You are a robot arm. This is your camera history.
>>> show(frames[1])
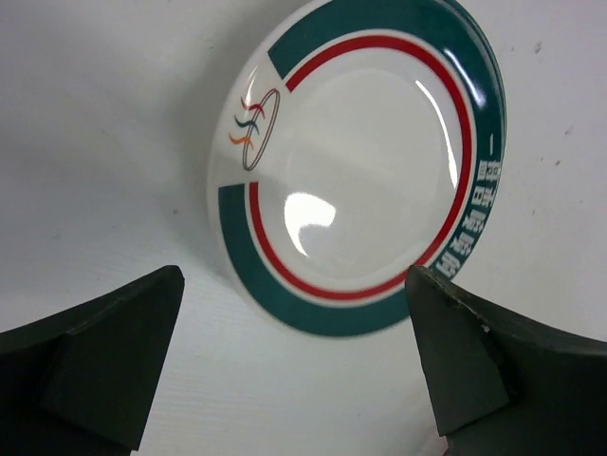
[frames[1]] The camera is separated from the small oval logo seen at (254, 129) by 17.9 centimetres.
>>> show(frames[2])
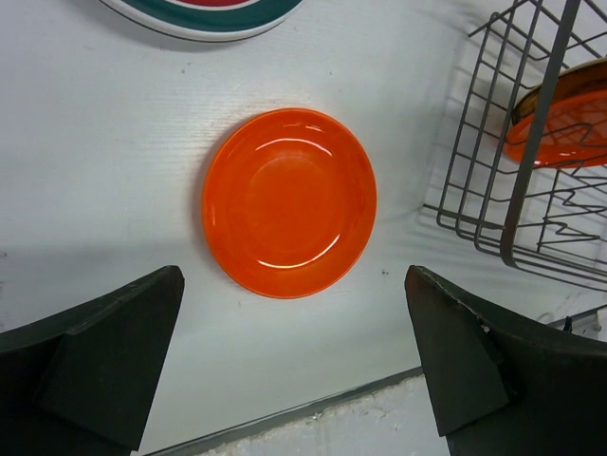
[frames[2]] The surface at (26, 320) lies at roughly 23.3 centimetres from the camera.
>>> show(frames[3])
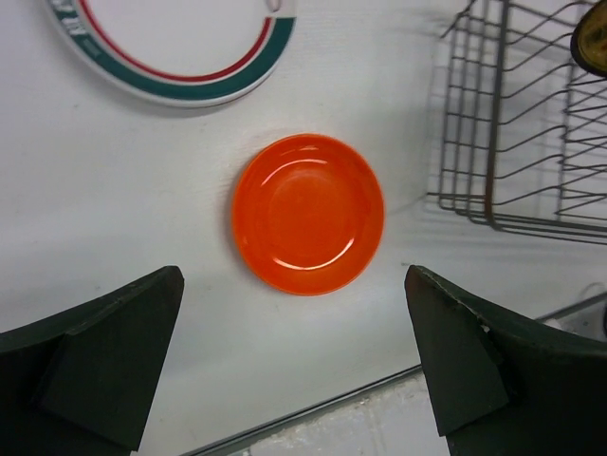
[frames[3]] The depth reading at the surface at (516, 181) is 43.7 centimetres.
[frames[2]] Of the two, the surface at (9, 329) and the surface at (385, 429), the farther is the surface at (385, 429).
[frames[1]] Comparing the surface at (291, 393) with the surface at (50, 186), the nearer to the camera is the surface at (50, 186).
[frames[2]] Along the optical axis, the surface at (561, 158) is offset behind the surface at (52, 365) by 29.6 centimetres.
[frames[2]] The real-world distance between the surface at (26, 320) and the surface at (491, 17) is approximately 46.7 centimetres.
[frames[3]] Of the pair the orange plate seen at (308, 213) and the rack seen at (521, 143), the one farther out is the rack.
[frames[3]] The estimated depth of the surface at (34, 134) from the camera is 28.8 centimetres.
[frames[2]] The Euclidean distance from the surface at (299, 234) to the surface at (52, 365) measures 23.7 centimetres.
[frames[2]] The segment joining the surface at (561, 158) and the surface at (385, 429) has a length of 33.3 centimetres.
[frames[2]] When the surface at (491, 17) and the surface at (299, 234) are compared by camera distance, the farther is the surface at (491, 17).
